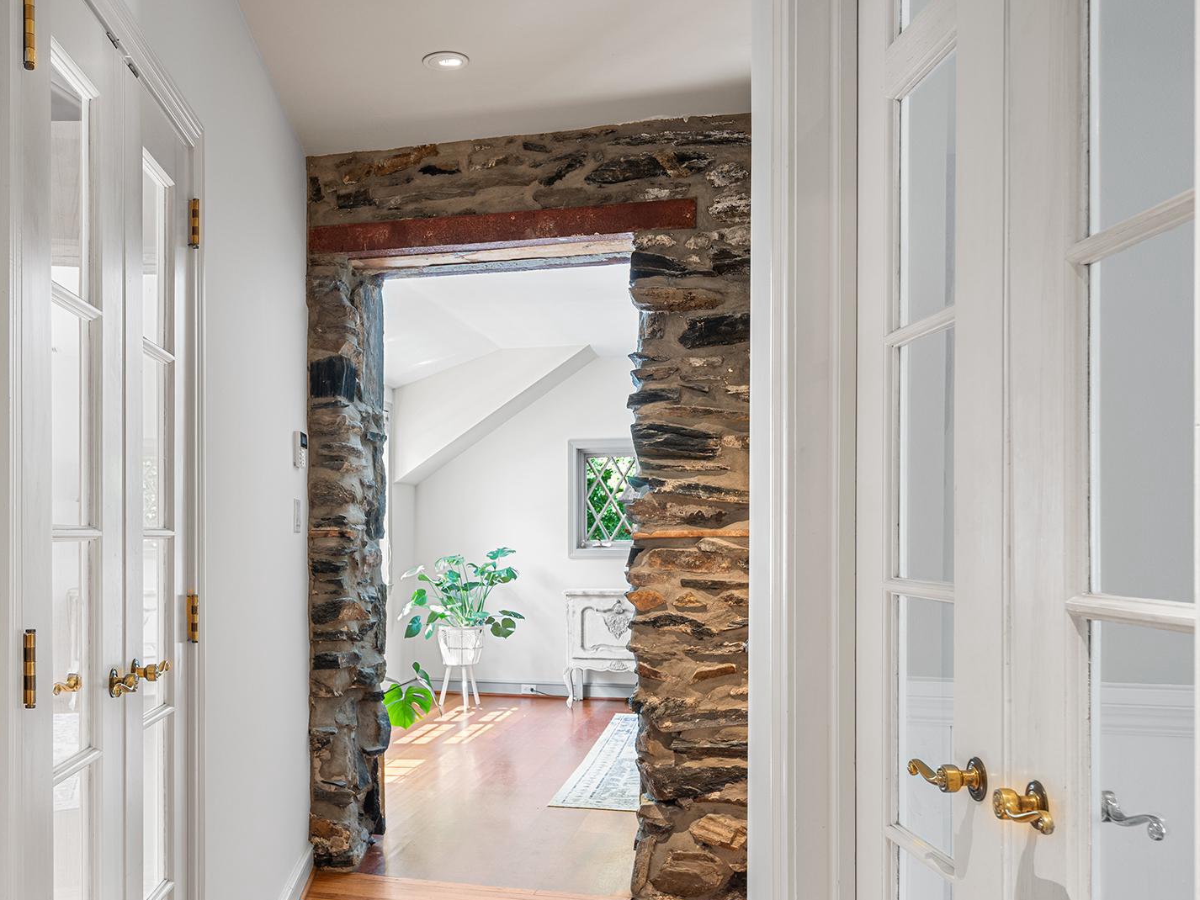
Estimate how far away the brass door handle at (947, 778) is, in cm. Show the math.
Edge pixels: (908, 772), (987, 772)
Real size ≈ 8.2 cm
Size in pixels = 987 - 908 = 79 px
Focal length ≈ 1150 px
Distance from the camera = focal length × real size / size in pixels = 1150 × 8.2 / 79 = 119.4 cm
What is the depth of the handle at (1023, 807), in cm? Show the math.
Edge pixels: (993, 807), (1049, 807)
Real size ≈ 4.9 cm
Size in pixels = 1049 - 993 = 56 px
Distance from the camera = focal length × real size / size in pixels = 1150 × 4.9 / 56 = 100.6 cm
